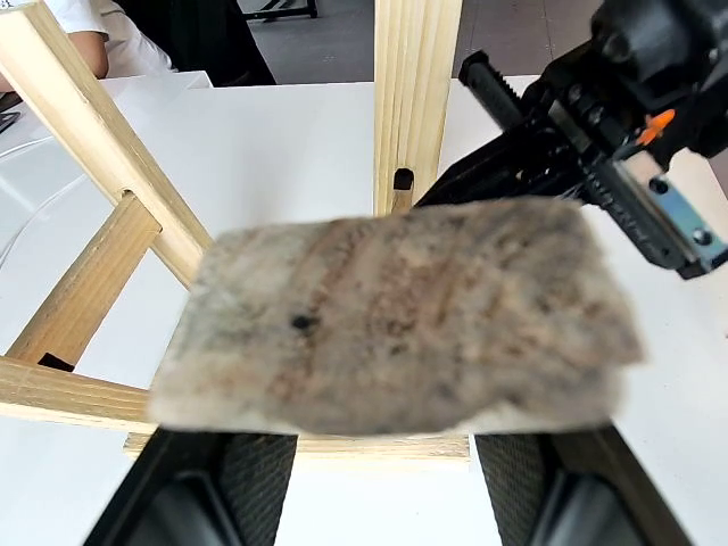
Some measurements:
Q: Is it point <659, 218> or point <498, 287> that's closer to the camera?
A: Between point <659, 218> and point <498, 287>, the lens is nearest to point <498, 287>.
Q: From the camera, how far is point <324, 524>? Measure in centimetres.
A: From the lens, point <324, 524> is about 21.2 cm away.
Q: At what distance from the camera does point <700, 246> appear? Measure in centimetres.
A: Along the camera's viewing axis, point <700, 246> is 10.7 cm out.
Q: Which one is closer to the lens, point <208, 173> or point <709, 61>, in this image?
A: Point <208, 173> and point <709, 61> differ in depth, and the closer of them is point <709, 61>.
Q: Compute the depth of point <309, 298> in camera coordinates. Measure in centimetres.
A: Point <309, 298> sits 6.2 cm from the camera.
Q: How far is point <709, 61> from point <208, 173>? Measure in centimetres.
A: The distance separating point <709, 61> and point <208, 173> is roughly 47.8 cm.
